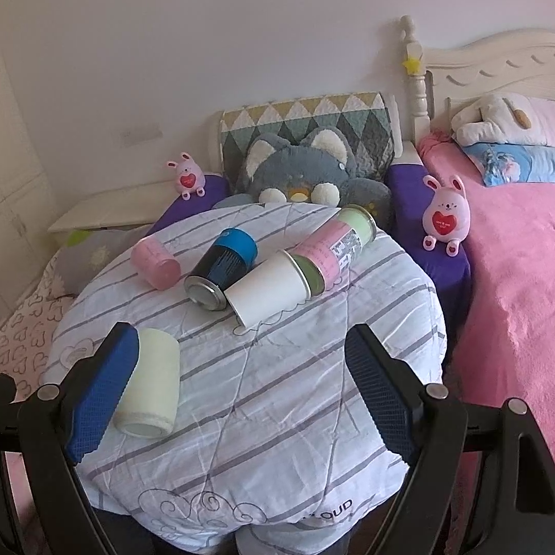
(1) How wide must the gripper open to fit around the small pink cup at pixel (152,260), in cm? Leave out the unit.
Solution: 5.7
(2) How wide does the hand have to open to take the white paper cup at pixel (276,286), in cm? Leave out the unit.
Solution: 6.0
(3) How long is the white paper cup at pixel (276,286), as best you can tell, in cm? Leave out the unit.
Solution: 9.0
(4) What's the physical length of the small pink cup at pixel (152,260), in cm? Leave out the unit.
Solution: 9.1
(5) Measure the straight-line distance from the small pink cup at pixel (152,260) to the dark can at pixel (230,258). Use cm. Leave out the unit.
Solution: 12.8
